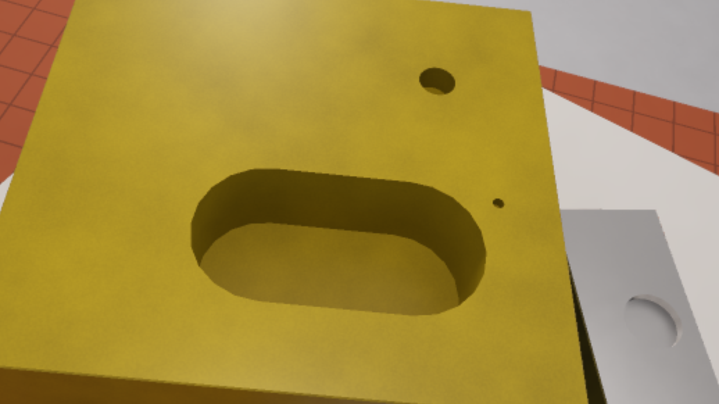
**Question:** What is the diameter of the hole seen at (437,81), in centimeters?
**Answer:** Approximately 1.4 cm

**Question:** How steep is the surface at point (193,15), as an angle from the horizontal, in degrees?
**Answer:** Approximately 0°

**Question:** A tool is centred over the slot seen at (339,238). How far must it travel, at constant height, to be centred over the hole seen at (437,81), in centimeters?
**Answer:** Approximately 8.3 cm

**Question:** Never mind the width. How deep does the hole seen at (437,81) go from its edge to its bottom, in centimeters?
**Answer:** Approximately 1.1 cm

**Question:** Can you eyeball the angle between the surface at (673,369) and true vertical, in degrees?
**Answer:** Approximately 90°

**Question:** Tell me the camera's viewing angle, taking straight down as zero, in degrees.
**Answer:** Approximately 35°

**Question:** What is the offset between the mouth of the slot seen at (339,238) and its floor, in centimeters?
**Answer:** Approximately 3.6 cm

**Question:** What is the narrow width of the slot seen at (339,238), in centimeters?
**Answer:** Approximately 5.2 cm

